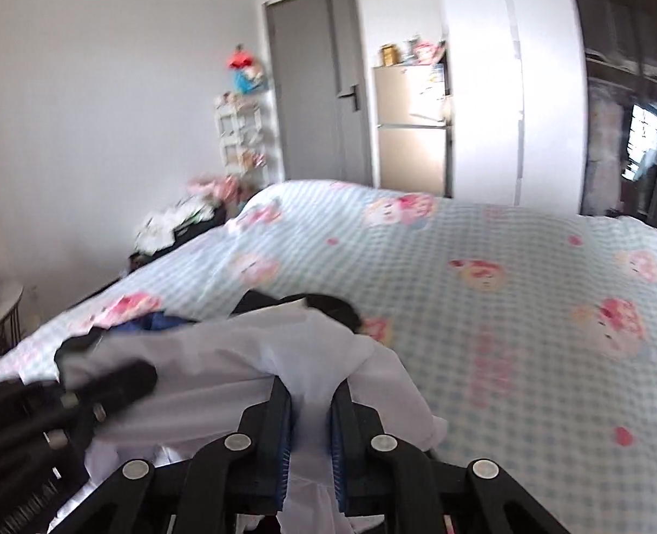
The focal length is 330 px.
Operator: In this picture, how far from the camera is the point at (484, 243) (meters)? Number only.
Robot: 0.792
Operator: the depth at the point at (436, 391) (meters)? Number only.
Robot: 0.429
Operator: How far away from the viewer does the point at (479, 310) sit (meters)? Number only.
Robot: 0.586
